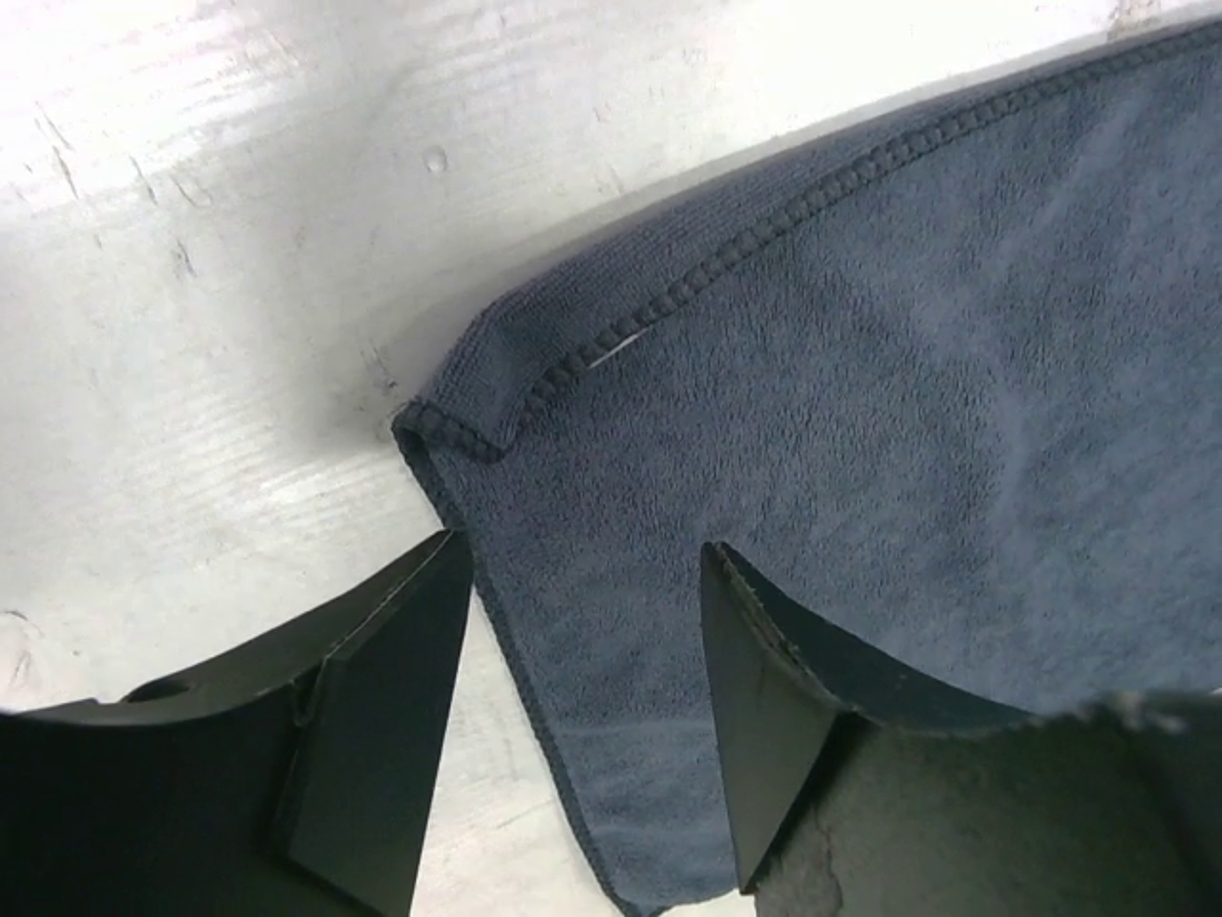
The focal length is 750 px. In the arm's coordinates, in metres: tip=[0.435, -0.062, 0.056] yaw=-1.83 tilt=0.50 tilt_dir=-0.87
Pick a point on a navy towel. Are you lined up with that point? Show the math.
Navy towel: pixel (905, 363)
Where the gripper would land: (540, 465)
Offset right in the image ≈ 0.101 m
Offset up in the image ≈ 0.016 m
Image right, in the arm's axes = (cos(yaw), sin(yaw)) = (cos(-1.83), sin(-1.83)) = (-0.256, -0.967)
Image up, in the arm's axes = (-sin(yaw), cos(yaw)) = (0.967, -0.256)
Move = offset right × image right + offset up × image up = 0.101 × (-0.256, -0.967) + 0.016 × (0.967, -0.256) = (-0.010, -0.102) m
New position = tip + move = (0.435, -0.062) + (-0.010, -0.102) = (0.425, -0.164) m
Distance to move = √((-0.010)² + (-0.102)²) = 0.102 m
Lined up (within 0.02 m)? 0.102 ≥ 0.02, so no
